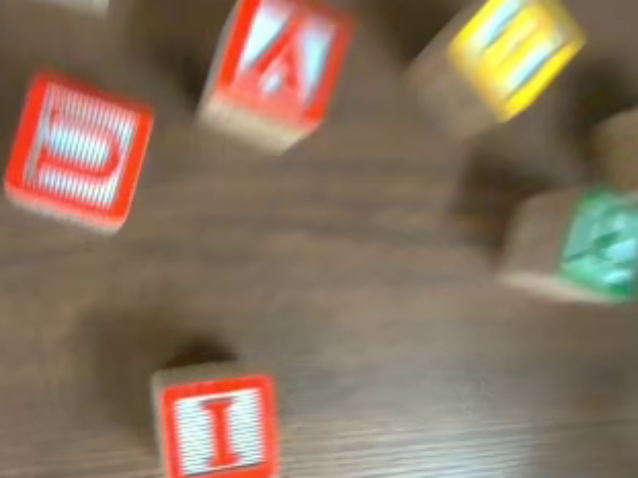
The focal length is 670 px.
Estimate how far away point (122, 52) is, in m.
0.19
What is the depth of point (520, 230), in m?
0.23
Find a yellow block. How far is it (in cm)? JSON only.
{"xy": [517, 42], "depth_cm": 19.8}
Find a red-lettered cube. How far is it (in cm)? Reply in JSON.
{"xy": [85, 130], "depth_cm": 16.5}
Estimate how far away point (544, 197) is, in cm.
22.9
